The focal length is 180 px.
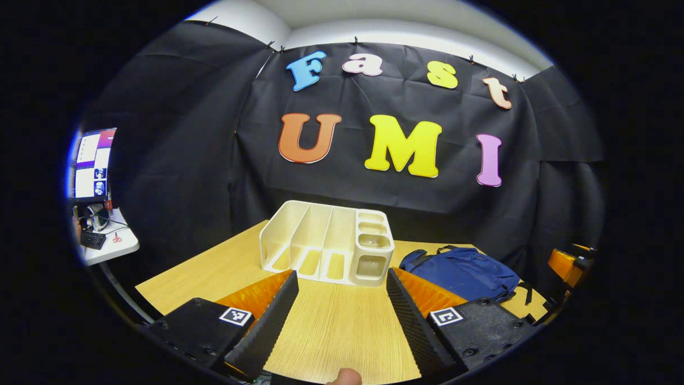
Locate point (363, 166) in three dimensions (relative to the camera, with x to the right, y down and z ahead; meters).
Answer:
(0.093, -0.127, 0.767)

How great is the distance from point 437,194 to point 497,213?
13.00 inches

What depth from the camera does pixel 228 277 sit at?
1.111 ft

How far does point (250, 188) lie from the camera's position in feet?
2.779

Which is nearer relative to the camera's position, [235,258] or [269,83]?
[235,258]

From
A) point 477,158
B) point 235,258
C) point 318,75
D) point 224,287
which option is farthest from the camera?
point 318,75

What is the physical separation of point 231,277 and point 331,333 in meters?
0.291

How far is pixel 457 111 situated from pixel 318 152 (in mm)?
721

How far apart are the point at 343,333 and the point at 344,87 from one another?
1023 millimetres

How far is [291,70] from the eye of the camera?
2.540ft

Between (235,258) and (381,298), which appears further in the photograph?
(235,258)

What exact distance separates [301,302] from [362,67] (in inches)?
43.36

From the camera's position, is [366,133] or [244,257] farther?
[366,133]

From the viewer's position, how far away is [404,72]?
2.261 feet

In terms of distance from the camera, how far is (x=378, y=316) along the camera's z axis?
288 millimetres

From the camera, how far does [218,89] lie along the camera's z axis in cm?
59.7

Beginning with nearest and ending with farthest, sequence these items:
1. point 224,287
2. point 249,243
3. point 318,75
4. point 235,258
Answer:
point 224,287
point 235,258
point 249,243
point 318,75

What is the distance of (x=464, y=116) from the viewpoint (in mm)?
646

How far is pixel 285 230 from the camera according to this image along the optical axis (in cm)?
58.5

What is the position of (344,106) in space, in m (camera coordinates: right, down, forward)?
(0.011, -0.464, 0.760)

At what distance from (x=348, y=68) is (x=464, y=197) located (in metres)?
0.929

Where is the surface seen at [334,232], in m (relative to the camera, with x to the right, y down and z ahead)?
(-0.027, 0.156, 0.595)

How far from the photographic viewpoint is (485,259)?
415 mm
